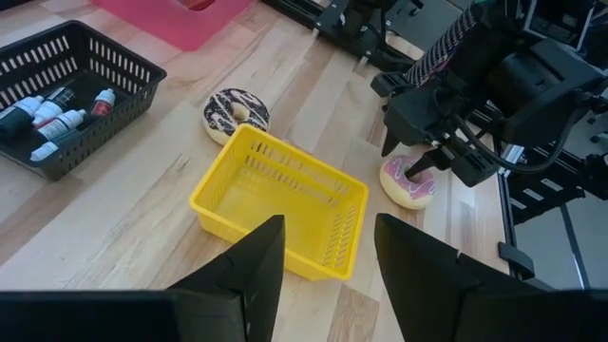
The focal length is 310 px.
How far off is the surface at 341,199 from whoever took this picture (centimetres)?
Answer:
roughly 35.3 centimetres
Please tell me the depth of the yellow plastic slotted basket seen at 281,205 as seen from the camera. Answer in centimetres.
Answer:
roughly 35.0 centimetres
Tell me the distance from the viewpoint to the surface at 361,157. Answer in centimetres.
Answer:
roughly 44.9 centimetres
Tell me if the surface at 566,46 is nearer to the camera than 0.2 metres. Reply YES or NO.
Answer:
NO
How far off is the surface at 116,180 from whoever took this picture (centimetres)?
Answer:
roughly 29.8 centimetres
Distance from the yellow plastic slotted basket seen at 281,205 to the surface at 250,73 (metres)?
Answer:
roughly 0.226 metres
